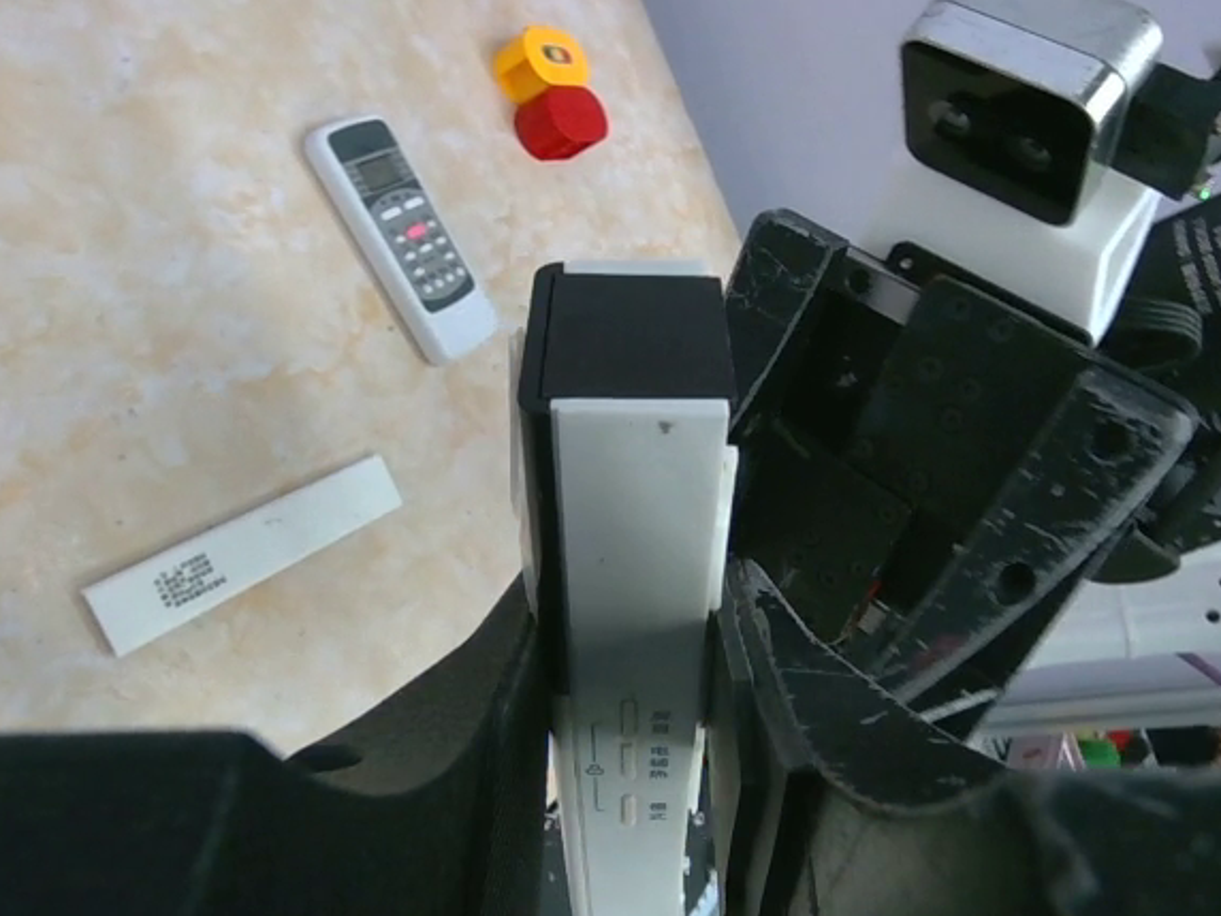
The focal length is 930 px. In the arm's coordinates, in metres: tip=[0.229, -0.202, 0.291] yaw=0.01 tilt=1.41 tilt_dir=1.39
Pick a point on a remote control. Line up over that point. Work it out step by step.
Remote control: pixel (368, 178)
Where the gripper would land: (35, 746)
Gap right in the image ≈ 0.073 m
Gap up in the image ≈ 0.289 m
Image right, in the arm's axes = (cos(yaw), sin(yaw)) = (cos(0.01), sin(0.01)) = (1.000, 0.010)
Image up, in the arm's axes = (-sin(yaw), cos(yaw)) = (-0.010, 1.000)
Move = gap right * image right + gap up * image up = 0.073 * (1.000, 0.010) + 0.289 * (-0.010, 1.000) = (0.070, 0.290) m
Target = tip + move = (0.229, -0.202) + (0.070, 0.290) = (0.299, 0.088) m
Distance to move = sqrt(0.070^2 + 0.290^2) = 0.298 m
Lined up before the move (within 0.02 m)? 0.298 >= 0.02, so no
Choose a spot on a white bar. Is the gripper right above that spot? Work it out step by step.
White bar: pixel (193, 577)
Where the gripper would land: (35, 746)
Gap right in the image ≈ 0.040 m
Gap up in the image ≈ 0.071 m
Image right, in the arm's axes = (cos(yaw), sin(yaw)) = (cos(0.01), sin(0.01)) = (1.000, 0.010)
Image up, in the arm's axes = (-sin(yaw), cos(yaw)) = (-0.010, 1.000)
Move = gap right * image right + gap up * image up = 0.040 * (1.000, 0.010) + 0.071 * (-0.010, 1.000) = (0.039, 0.071) m
Target = tip + move = (0.229, -0.202) + (0.039, 0.071) = (0.268, -0.131) m
Distance to move = sqrt(0.039^2 + 0.071^2) = 0.081 m
Lined up (within 0.02 m)? 0.081 >= 0.02, so no
